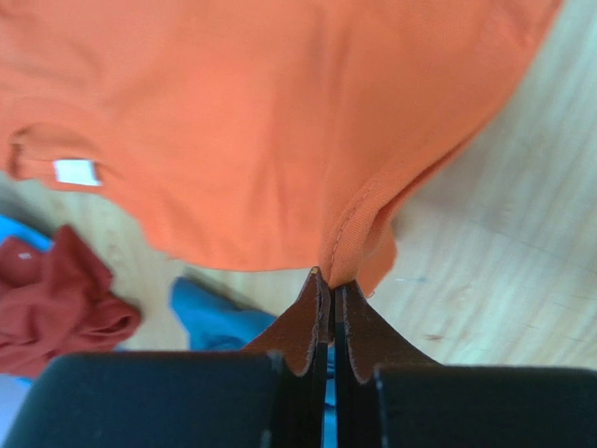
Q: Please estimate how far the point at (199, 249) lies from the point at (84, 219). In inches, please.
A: 5.5 inches.
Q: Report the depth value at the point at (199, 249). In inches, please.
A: 12.2 inches.
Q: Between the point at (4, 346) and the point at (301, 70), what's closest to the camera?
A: The point at (301, 70).
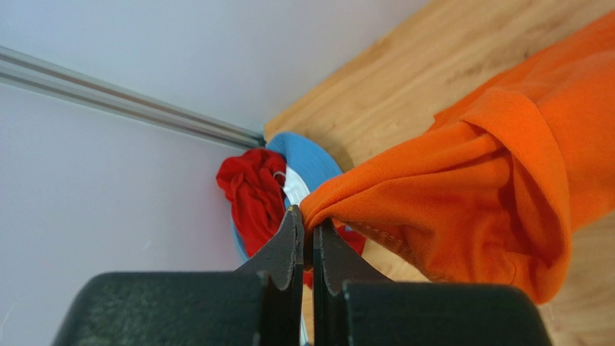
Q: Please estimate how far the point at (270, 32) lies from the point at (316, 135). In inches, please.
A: 7.1 inches.
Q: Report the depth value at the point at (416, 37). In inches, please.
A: 17.8 inches.
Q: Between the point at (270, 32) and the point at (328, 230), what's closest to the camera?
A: The point at (328, 230).
